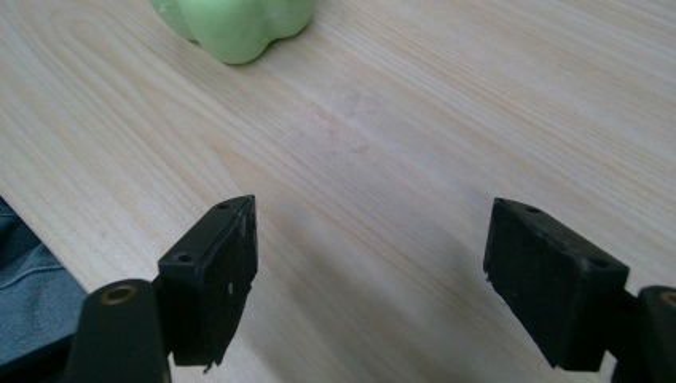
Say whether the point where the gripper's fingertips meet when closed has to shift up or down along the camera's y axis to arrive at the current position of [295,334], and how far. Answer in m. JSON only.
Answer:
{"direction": "down", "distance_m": 0.040}

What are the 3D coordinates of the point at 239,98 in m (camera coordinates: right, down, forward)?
(-0.040, -0.039, 0.144)

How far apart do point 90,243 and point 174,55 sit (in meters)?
0.09

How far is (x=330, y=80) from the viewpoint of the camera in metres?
0.14

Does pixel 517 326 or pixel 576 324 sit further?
pixel 517 326

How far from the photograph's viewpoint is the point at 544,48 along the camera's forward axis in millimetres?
141

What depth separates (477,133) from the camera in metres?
0.13

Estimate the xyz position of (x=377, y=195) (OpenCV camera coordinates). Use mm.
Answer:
(14, 2, 126)

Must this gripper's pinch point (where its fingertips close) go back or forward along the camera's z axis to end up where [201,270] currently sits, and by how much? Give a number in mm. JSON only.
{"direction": "back", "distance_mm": 49}

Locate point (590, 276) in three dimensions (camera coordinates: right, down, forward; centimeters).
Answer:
(4.6, 1.6, 6.2)

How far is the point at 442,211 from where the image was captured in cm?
12.2

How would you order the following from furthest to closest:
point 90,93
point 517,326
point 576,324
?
point 90,93, point 517,326, point 576,324

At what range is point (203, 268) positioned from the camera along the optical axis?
0.210 feet

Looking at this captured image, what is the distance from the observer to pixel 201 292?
64 millimetres

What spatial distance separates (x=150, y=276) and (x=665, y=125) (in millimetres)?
195

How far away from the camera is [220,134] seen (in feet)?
0.46

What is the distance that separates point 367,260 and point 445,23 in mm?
107

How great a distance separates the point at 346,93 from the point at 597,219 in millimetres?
101

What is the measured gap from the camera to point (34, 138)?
0.14 metres

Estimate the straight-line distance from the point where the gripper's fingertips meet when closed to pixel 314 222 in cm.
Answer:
2.1

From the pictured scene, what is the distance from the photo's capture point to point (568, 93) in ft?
0.44

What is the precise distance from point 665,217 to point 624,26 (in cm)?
8.1

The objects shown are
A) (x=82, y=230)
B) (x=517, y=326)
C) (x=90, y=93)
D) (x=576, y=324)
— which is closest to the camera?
(x=576, y=324)

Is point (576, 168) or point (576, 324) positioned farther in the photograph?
point (576, 168)

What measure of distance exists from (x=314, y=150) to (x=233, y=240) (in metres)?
0.06

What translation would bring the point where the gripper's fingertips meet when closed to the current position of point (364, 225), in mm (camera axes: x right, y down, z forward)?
(1, 6, 11)

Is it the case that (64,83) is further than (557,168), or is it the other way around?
(64,83)
